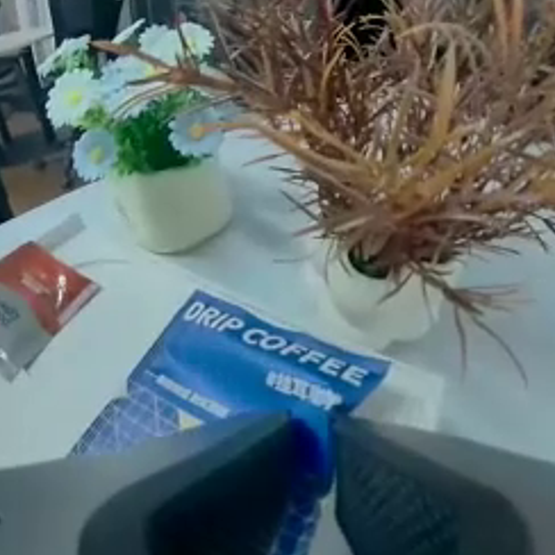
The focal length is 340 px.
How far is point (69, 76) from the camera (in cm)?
17.7
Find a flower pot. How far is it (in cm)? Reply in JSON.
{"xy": [180, 208], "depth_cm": 27.4}
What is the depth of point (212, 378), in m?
0.136
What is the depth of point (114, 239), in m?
0.195
